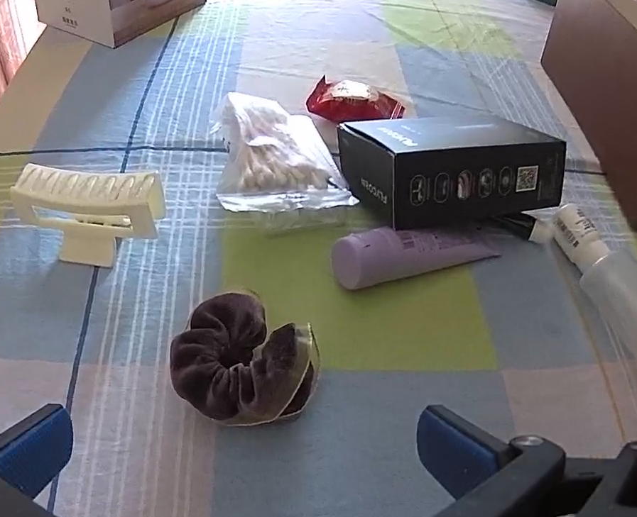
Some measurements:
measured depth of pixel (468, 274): 0.316 meters
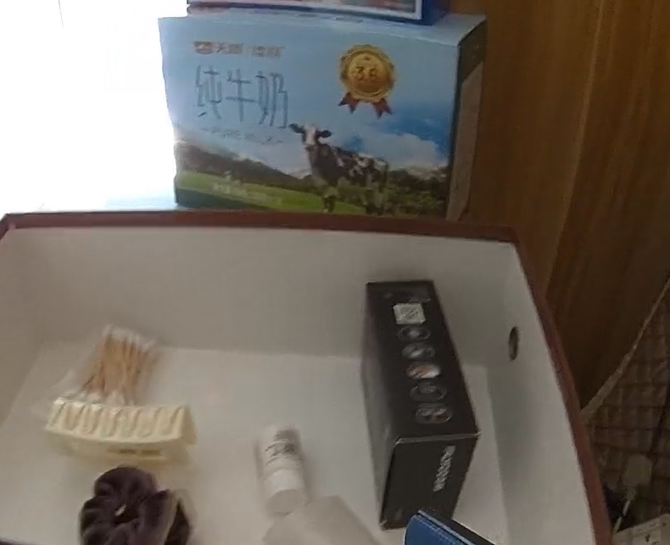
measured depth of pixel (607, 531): 0.223 meters
